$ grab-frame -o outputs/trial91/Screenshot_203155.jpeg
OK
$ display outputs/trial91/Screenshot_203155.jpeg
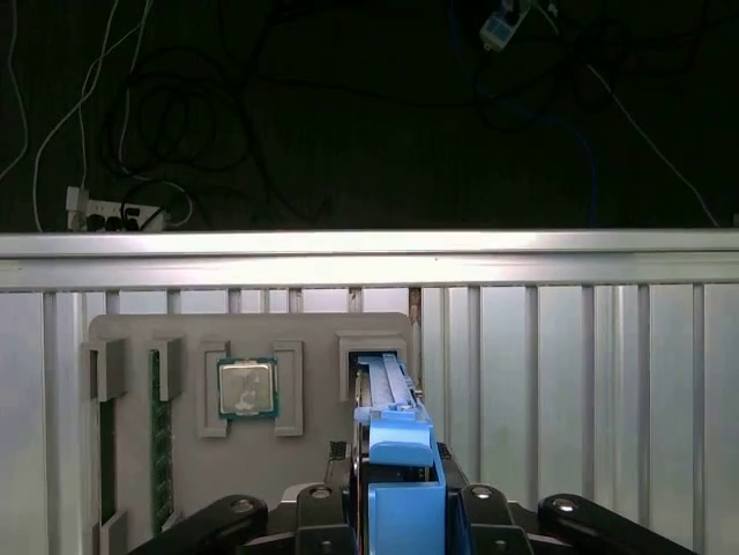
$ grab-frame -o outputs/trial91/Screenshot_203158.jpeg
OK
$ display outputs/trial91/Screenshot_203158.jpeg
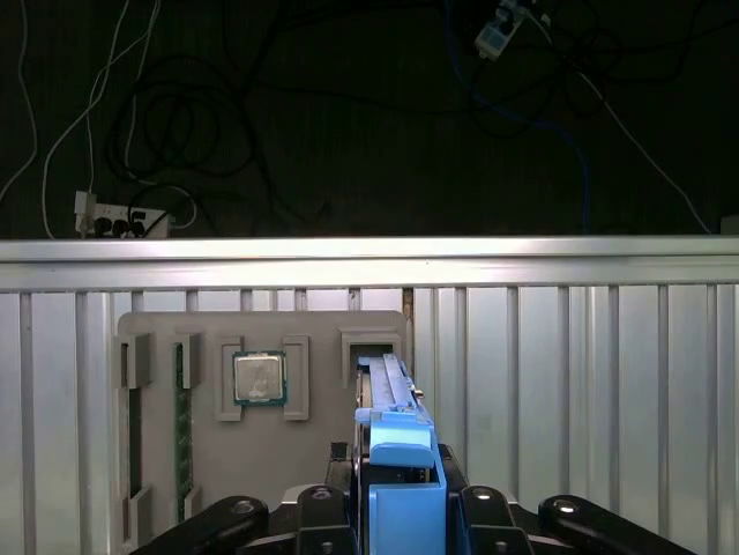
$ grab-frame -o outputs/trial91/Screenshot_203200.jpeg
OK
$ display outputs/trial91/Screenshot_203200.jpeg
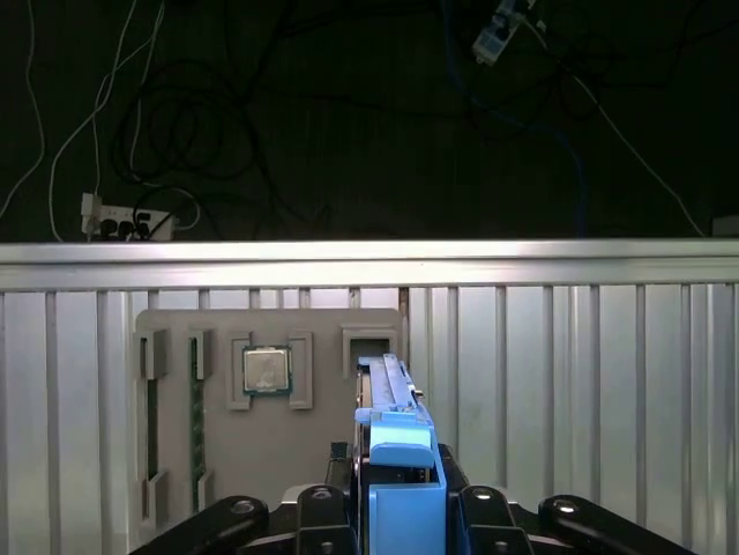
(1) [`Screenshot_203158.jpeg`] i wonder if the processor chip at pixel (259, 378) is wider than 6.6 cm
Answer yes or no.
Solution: No
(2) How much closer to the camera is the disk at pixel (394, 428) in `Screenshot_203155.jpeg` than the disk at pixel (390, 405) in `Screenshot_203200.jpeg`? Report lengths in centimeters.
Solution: 2.7 cm
